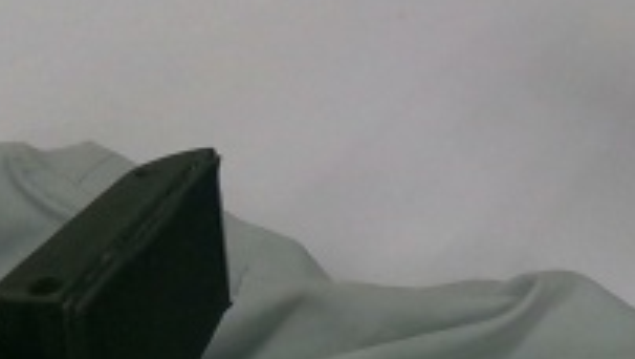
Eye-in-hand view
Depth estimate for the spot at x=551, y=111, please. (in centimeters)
About 30.9 cm.

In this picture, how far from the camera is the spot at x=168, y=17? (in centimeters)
About 33.2 cm.

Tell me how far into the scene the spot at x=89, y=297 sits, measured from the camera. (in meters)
About 0.065 m.

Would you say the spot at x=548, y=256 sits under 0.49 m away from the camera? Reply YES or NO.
YES.

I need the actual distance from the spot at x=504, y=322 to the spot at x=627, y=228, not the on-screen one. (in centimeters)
About 9.1 cm.

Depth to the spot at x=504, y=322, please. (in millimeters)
About 220 mm.

